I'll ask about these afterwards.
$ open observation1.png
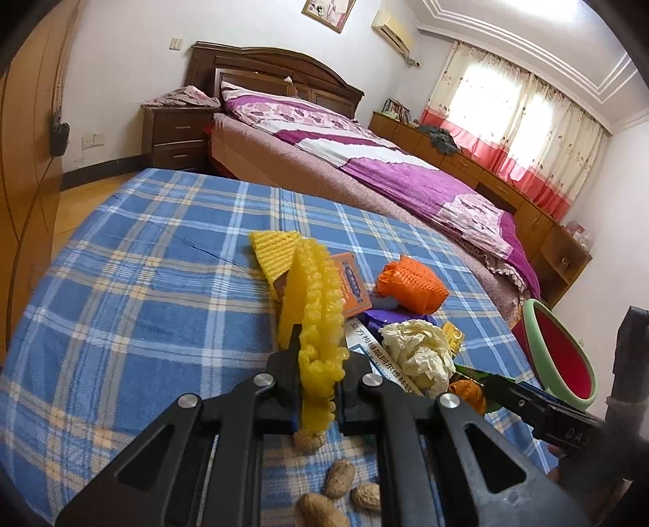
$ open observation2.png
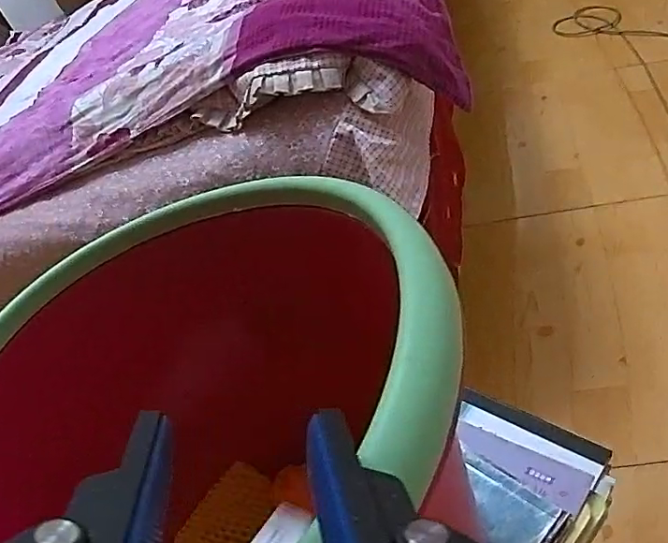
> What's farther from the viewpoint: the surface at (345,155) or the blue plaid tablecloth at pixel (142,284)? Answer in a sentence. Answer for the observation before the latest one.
That's the surface at (345,155).
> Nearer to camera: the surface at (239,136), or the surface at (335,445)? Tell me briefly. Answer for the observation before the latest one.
Closer: the surface at (335,445)
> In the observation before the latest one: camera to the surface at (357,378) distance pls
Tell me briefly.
Estimated at 8.0 centimetres.
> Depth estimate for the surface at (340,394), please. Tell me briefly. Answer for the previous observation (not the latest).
Around 7.5 centimetres.
